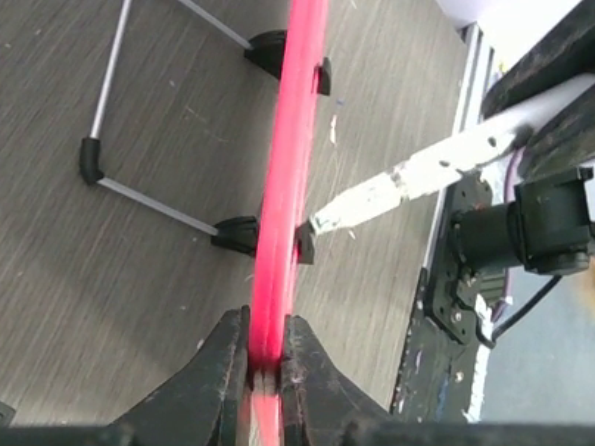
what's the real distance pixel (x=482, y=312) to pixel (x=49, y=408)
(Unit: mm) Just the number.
457
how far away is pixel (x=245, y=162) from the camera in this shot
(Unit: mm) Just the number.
451
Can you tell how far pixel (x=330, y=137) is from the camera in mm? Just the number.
534
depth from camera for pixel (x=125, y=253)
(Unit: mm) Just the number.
362
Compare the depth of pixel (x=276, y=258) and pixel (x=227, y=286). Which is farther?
pixel (x=227, y=286)
